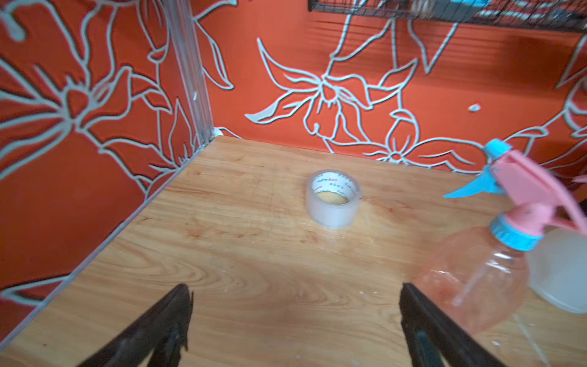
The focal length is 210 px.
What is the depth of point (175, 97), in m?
0.43
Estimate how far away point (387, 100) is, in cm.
43.3
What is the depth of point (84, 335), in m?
0.21
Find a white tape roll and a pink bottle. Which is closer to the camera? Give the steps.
White tape roll: at (333, 216), depth ≈ 31.9 cm
Pink bottle: at (474, 277), depth ≈ 20.4 cm
Depths: 20.4 < 31.9
Closer to the camera: pink bottle
